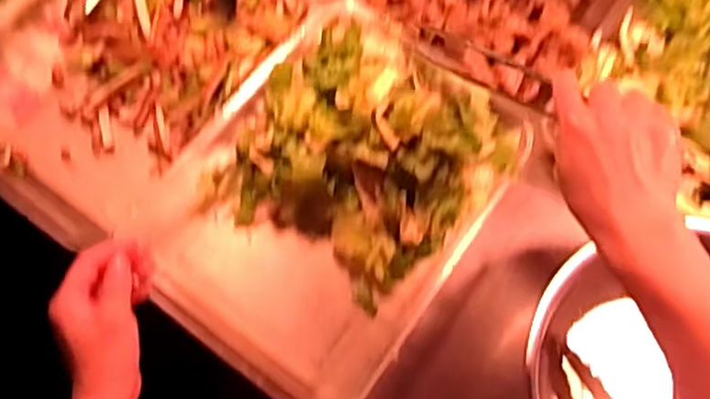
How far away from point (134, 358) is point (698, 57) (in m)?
0.648

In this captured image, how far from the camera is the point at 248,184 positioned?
2.165ft

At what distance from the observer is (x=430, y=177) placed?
0.620 metres

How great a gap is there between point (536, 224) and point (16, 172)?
527 millimetres

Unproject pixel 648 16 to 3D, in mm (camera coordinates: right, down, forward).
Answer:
(325, -206, 751)

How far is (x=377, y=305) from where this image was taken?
654mm

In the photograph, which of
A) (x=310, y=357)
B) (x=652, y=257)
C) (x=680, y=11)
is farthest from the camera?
(x=680, y=11)

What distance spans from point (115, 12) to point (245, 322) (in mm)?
340

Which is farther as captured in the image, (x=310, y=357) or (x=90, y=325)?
(x=310, y=357)

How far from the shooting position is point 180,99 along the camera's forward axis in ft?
2.289

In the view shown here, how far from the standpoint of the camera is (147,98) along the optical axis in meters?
0.695

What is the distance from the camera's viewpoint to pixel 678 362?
42.8 cm

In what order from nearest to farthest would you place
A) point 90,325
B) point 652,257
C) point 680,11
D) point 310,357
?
1. point 652,257
2. point 90,325
3. point 310,357
4. point 680,11

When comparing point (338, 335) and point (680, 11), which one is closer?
point (338, 335)

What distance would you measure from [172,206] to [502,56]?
0.368 metres

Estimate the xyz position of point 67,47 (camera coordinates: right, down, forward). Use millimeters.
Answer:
(-308, -163, 704)

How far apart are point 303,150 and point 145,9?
23.6 cm

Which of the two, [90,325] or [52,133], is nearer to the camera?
[90,325]

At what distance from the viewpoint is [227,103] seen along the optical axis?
662 mm

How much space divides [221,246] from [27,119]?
24.9cm

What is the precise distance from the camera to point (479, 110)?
628mm

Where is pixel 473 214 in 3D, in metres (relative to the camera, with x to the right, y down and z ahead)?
(0.109, 0.012, 0.637)

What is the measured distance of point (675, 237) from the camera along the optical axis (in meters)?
0.442
